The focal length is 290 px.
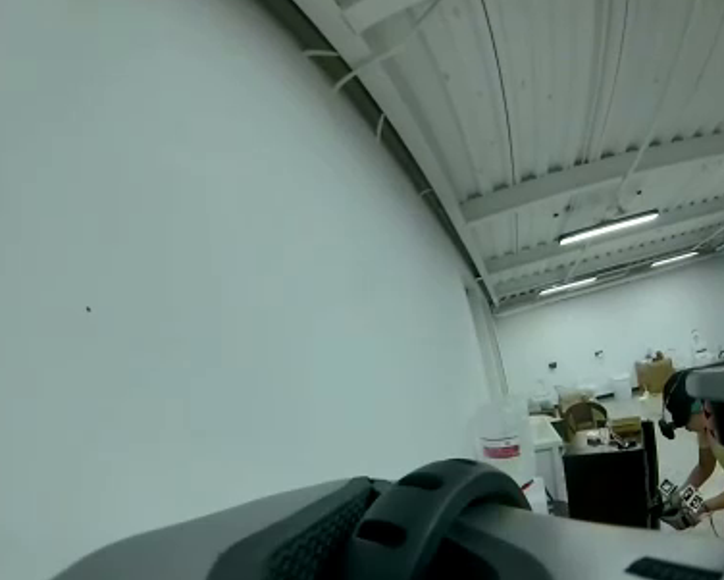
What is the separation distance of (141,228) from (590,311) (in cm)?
545.9

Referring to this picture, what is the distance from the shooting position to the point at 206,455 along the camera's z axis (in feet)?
0.860

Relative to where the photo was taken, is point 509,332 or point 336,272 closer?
point 336,272

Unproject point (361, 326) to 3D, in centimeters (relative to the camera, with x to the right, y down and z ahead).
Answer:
(-0.3, 8.5, 67.3)

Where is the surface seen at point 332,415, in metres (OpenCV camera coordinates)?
(-0.053, 0.216, 0.472)

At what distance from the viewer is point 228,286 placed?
1.247 feet

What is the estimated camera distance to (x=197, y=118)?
40.9cm

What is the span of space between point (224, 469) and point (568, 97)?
2.069 m

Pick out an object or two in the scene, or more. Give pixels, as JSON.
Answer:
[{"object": "black carry handle", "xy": [422, 519]}]

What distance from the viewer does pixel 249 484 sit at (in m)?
0.288

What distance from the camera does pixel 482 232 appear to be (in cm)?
283.4

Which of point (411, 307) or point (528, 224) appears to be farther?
point (528, 224)

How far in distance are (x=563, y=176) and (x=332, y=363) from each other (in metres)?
2.290

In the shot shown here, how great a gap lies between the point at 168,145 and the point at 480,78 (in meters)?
1.447

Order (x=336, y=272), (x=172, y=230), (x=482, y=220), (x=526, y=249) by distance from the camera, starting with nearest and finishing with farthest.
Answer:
(x=172, y=230)
(x=336, y=272)
(x=482, y=220)
(x=526, y=249)

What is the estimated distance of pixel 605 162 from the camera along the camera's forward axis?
1.711 m

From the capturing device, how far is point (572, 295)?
165.78 inches

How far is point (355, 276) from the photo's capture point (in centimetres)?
73.1
